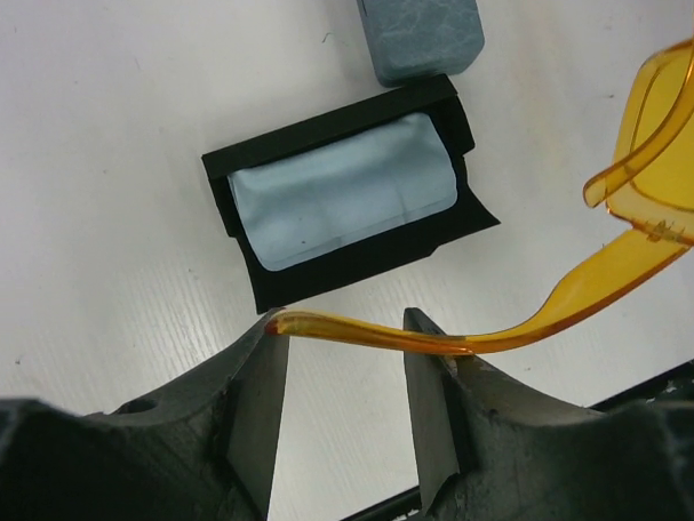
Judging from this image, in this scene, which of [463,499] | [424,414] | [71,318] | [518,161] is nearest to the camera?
[463,499]

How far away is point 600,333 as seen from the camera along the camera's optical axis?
0.320m

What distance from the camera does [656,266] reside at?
0.477 ft

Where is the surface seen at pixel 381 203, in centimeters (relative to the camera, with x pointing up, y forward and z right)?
(3.6, 28.8, 2.2)

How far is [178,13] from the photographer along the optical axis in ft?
0.932

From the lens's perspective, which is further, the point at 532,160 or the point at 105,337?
the point at 532,160

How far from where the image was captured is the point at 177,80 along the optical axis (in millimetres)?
284

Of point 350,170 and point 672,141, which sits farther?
point 350,170

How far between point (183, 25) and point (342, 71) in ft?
0.346

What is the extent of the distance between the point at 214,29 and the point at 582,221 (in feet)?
0.934

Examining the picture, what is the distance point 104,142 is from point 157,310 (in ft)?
0.362

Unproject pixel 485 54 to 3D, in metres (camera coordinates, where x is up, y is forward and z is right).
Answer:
(0.144, 0.309, 0.097)

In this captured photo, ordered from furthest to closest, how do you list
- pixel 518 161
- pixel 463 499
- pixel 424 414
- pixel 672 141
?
pixel 518 161 → pixel 672 141 → pixel 424 414 → pixel 463 499

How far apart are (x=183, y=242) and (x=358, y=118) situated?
0.135 metres

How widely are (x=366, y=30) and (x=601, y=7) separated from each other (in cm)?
18.0

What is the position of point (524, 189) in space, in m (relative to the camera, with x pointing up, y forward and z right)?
(0.050, 0.313, 0.125)

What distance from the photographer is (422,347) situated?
107mm

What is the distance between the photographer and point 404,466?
30.1 cm

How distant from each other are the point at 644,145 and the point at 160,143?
259mm

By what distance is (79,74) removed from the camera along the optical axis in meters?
0.277

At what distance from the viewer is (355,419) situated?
0.975 feet

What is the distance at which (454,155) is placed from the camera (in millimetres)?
297

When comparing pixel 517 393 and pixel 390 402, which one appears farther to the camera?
pixel 390 402
